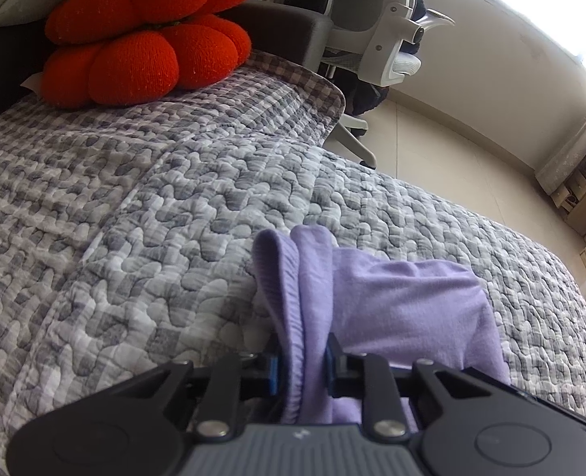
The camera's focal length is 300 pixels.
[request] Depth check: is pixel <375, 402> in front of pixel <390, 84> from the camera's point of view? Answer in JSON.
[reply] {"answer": true}
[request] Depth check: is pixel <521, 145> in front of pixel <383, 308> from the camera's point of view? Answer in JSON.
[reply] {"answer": false}
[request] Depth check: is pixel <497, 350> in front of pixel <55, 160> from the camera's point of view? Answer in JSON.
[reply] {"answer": true}
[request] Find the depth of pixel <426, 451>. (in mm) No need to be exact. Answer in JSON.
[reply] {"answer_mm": 48}
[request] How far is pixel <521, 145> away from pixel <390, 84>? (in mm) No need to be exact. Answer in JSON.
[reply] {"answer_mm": 1723}
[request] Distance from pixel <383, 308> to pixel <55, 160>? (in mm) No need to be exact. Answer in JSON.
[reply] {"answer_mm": 361}
